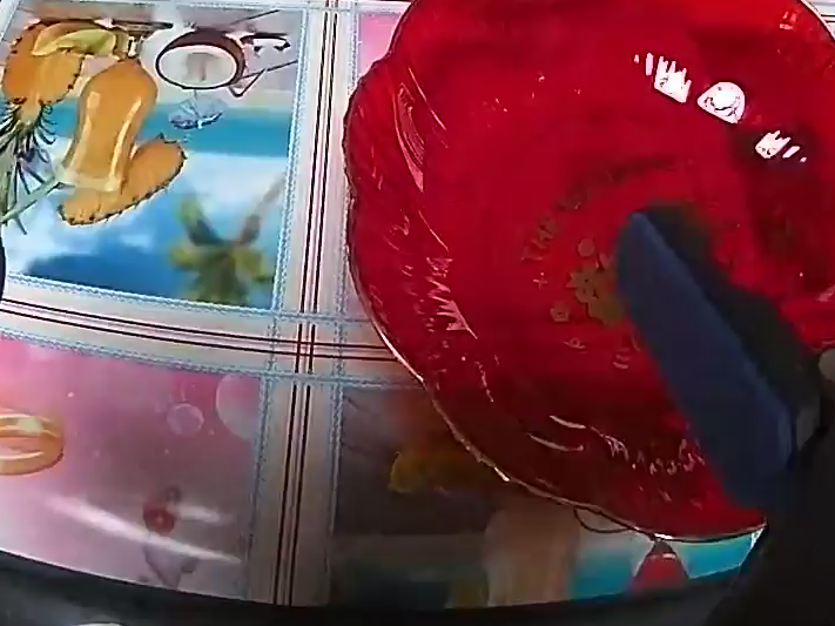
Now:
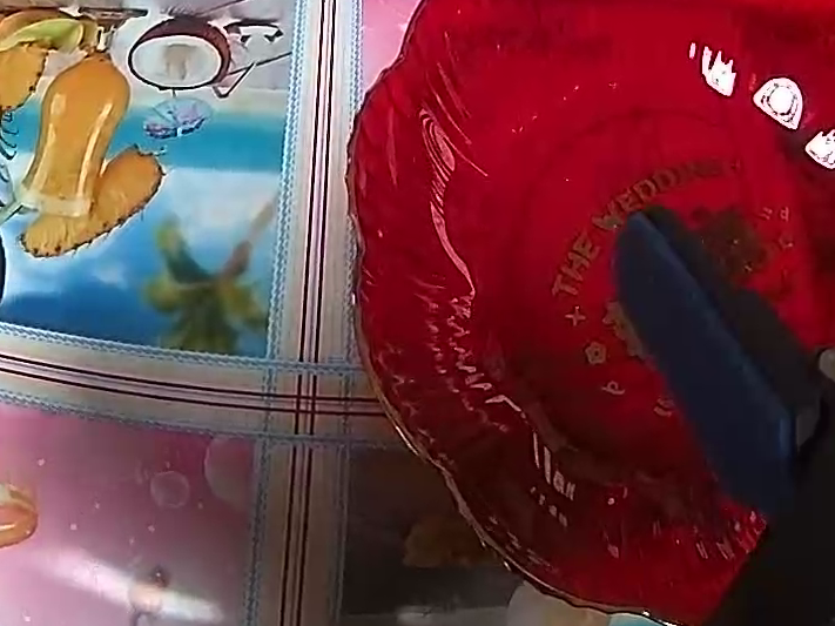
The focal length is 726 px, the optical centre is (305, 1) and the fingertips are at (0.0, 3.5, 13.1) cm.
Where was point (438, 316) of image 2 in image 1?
[421, 280]
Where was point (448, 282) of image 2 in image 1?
[429, 252]
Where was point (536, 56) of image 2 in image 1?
[506, 65]
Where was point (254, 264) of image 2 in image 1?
[263, 233]
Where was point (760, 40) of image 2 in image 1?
[712, 53]
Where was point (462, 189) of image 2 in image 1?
[440, 175]
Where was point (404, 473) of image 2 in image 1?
[390, 409]
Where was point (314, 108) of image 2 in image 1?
[316, 106]
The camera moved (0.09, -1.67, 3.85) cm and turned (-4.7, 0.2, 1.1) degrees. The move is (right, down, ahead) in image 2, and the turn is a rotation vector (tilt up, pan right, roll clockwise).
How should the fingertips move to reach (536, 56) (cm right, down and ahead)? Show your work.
In image 1: (506, 65)
Lens distortion: small
Without the rotation = (506, 65) rotated by (4.7, -0.2, -1.1) degrees = (503, 1)
Parallax in y = 1 - 56 = -55 px
Pixels from centre = 1 - 1 = 0 px
Depth = (focal length * move down - pixels from centre * move ahead) / parallax = (726 * (-1.67) - 0 * 3.85) / (-55) = (-1212.42 - 0) / (-55) = -1212.42 / (-55) = 22.0 cm
Right of the camera: about 7.2 cm
Down from the camera: about 1.7 cm
Offset = (right, down, depth) - fingertips = (7.2, 1.7, 22.0) - (0.0, 3.5, 13.1) = (7.2, -1.8, 8.9) cm
Between the fingers? no
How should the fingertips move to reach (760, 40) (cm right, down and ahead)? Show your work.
In image 1: (712, 53)
Lens distortion: too large to triangulate
Estimated depth: about 21.9 cm
Right of the camera: about 16.0 cm
Down from the camera: about 1.4 cm
Offset = (right, down, depth) - fingertips = (16.0, 1.4, 21.9) - (0.0, 3.5, 13.1) = (16.0, -2.1, 8.8) cm
Between the fingers? no
